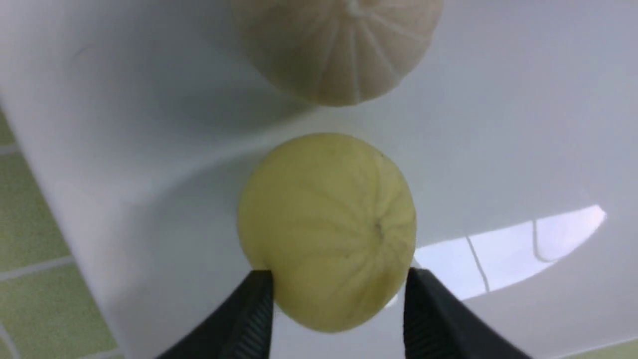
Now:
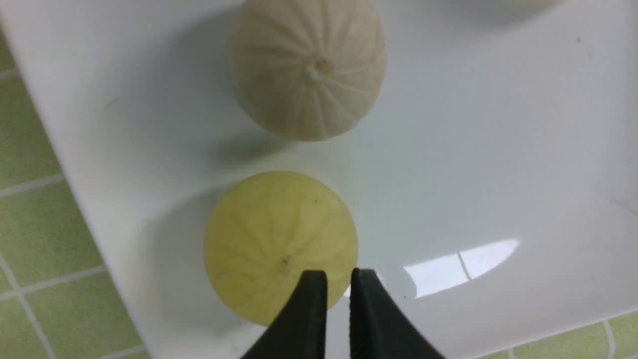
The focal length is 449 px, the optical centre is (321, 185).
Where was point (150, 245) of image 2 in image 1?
[130, 232]
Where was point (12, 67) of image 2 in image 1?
out of view
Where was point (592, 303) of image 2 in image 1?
out of view
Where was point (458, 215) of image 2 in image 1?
[506, 201]
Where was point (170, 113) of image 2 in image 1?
[155, 67]
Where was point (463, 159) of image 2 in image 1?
[517, 134]
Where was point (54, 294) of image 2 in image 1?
[17, 288]
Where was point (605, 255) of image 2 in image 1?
out of view
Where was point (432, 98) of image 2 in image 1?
[486, 56]
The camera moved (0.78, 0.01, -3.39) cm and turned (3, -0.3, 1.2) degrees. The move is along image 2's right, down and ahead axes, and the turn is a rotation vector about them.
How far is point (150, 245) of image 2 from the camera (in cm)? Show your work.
Match in image 1: (130, 232)
Lens distortion: small
Corrected for the turn = (130, 232) rotated by (-3, 0.3, -1.2) degrees = (133, 260)
Shift in x = 133 - 150 = -17 px
Pixels from centre = 133 - 321 = -188 px
Depth = (focal length · move right - pixels from centre · move ahead) / shift = (449 · 0.78 - (-188) · (-3.39)) / (-17) = (350.22 - 637.32) / (-17) = -287.1 / (-17) = 16.9 cm
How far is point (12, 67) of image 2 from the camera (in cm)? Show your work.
Match in image 1: out of view, so can't triangulate
Depth by eye ≈ 16.4 cm
